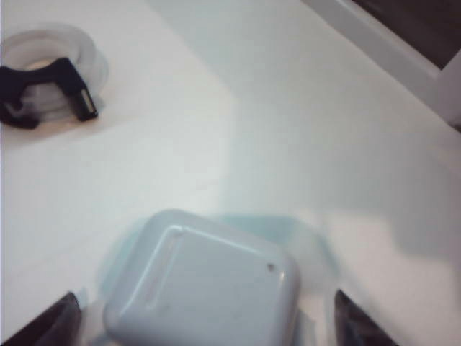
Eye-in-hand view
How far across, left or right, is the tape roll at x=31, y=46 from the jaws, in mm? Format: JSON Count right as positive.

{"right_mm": -83}

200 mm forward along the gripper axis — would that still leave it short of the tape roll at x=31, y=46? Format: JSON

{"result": false}

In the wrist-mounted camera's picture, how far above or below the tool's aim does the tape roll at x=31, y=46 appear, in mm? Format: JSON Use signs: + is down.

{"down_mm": -58}

